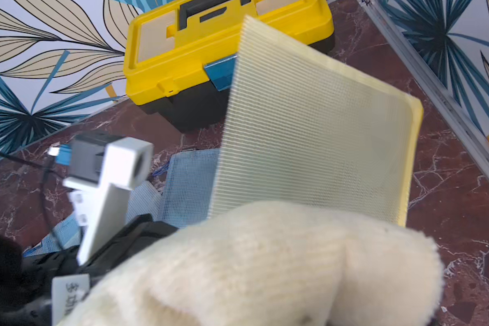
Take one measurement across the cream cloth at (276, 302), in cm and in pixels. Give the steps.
Actual size ≈ 11.5 cm
Edge pixels: (81, 302), (439, 302)
Size in the image = 439 - 81 = 358 px
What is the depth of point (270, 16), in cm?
41.9
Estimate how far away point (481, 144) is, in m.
0.444
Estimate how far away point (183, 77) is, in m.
0.455
